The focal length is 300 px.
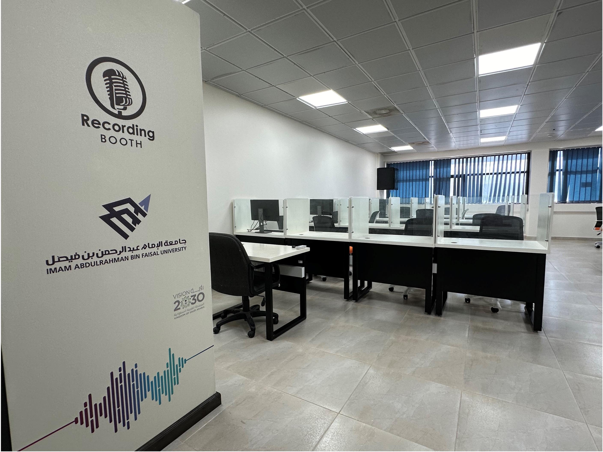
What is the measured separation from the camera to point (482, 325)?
9.73ft

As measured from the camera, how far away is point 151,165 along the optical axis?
1.41 meters

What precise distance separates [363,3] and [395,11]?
0.33 metres

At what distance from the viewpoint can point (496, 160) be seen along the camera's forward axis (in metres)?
9.52

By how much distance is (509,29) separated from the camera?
3018 mm

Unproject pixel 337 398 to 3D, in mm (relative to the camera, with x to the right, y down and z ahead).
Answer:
(230, 1085, 1881)

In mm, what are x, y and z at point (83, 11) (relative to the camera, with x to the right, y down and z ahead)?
(-842, -830, 1155)

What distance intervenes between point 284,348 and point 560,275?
4933 millimetres

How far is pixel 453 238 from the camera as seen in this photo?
367cm

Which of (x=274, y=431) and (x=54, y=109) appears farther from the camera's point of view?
(x=274, y=431)

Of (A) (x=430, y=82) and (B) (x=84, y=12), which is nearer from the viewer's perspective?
(B) (x=84, y=12)

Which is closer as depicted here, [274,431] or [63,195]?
[63,195]

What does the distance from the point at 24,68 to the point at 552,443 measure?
2782mm

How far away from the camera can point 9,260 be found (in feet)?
3.23

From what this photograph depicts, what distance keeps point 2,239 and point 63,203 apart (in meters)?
0.21

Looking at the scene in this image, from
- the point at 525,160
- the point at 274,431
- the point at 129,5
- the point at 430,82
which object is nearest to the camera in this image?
the point at 129,5

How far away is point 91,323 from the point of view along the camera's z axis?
1.22 m

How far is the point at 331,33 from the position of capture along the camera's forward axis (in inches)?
122

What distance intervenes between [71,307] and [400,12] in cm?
333

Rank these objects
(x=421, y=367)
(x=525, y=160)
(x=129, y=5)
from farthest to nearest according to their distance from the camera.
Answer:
(x=525, y=160)
(x=421, y=367)
(x=129, y=5)

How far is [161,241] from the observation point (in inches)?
57.9

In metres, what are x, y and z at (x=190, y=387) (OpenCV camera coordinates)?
(-0.61, 0.89, 1.65)

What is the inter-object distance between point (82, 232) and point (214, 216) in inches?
139
